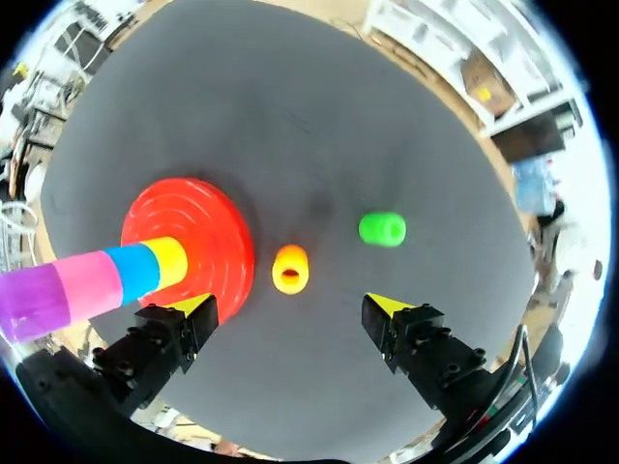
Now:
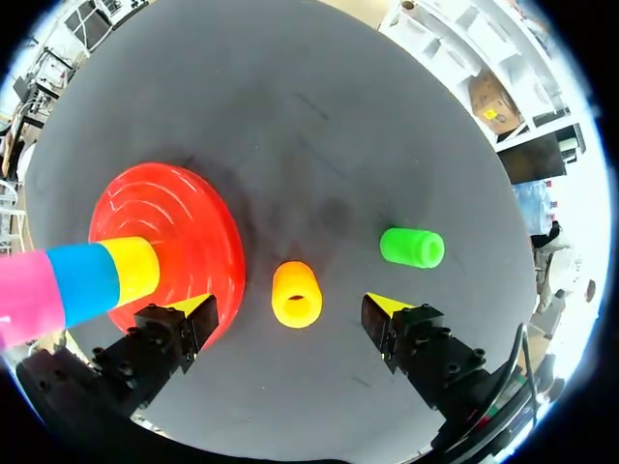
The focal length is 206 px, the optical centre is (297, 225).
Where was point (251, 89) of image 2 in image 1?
[245, 107]
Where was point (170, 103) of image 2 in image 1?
[177, 124]
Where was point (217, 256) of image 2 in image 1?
[231, 245]
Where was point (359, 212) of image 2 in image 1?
[341, 201]
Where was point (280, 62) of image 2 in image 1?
[266, 79]
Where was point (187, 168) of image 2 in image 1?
[200, 179]
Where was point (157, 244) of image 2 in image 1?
[182, 241]
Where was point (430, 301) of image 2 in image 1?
[414, 274]
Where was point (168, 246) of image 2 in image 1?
[192, 241]
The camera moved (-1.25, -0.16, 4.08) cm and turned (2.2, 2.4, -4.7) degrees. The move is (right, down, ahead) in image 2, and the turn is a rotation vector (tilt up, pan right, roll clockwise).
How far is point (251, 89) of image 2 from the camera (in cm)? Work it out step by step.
Same point in image 1: (245, 107)
Lens distortion: too large to triangulate
Estimated depth ≈ 15.1 cm
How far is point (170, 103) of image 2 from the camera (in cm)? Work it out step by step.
Same point in image 1: (177, 124)
Lens distortion: too large to triangulate
Estimated depth ≈ 14.8 cm
